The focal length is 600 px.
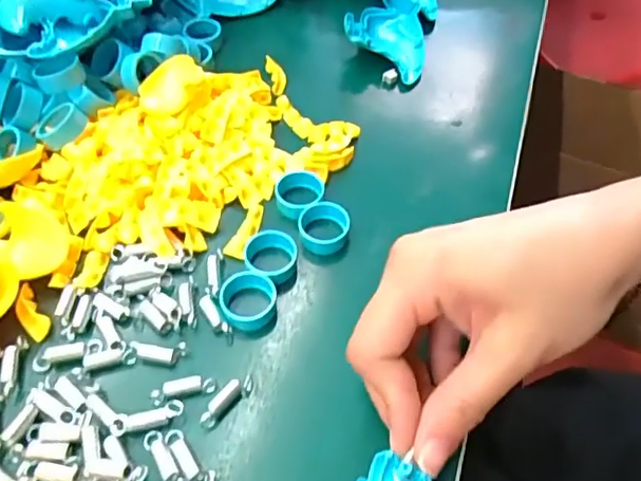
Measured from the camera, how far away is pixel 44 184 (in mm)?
313

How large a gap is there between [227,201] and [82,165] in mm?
76

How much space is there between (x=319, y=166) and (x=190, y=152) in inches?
2.75

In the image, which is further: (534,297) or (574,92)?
(574,92)

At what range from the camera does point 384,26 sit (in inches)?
15.57

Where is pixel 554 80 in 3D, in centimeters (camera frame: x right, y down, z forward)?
(27.8, -18.9, 70.3)

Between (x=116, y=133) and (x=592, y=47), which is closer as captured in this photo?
(x=116, y=133)

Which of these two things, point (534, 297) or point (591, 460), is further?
point (591, 460)

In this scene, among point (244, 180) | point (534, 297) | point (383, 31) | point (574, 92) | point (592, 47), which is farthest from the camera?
point (592, 47)

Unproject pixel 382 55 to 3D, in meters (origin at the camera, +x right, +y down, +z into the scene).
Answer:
(0.039, -0.117, 0.374)

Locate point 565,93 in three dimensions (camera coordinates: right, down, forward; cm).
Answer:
(29.4, -17.6, 71.1)

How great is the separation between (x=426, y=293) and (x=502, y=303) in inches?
1.03

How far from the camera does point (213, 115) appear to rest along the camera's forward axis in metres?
0.33

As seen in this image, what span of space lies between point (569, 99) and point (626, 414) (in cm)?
45.9

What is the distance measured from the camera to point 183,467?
0.776 feet

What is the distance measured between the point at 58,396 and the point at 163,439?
48 millimetres

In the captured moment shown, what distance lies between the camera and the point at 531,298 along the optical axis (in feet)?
0.67

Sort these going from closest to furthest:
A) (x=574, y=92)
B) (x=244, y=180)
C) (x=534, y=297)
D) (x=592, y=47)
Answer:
(x=534, y=297) → (x=244, y=180) → (x=574, y=92) → (x=592, y=47)

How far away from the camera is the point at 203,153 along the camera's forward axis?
1.028ft

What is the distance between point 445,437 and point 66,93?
261mm

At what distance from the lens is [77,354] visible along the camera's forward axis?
26.4 cm

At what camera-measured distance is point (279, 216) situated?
318mm

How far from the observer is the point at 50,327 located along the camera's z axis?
0.900 ft
